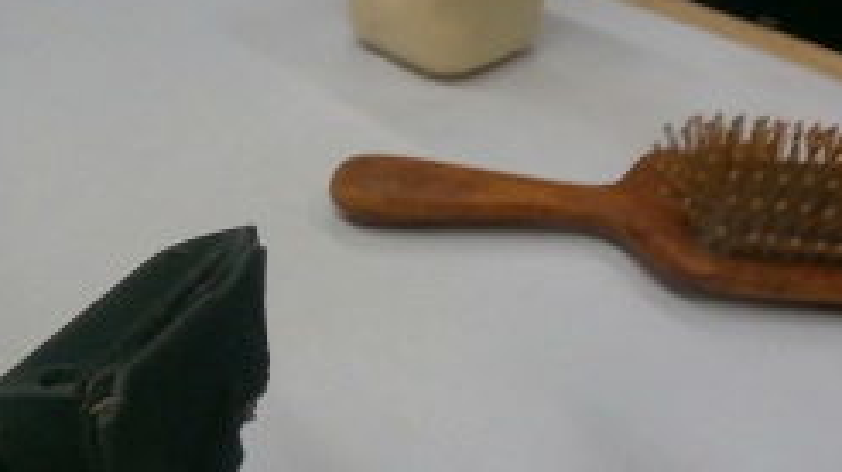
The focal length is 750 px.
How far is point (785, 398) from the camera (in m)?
0.224
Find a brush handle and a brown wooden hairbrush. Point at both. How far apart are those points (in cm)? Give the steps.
Brush handle: pixel (388, 189), depth ≈ 26.5 cm
Brown wooden hairbrush: pixel (771, 210), depth ≈ 25.5 cm
Difference across the image ≈ 13.3 cm
Depth difference = 26.5 − 25.5 = 1.0 cm
Total distance = √(difference across the image² + depth difference²) = √(13.3² + 1.0²) = 13.3 cm
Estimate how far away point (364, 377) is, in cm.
21.6
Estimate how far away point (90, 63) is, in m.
0.355
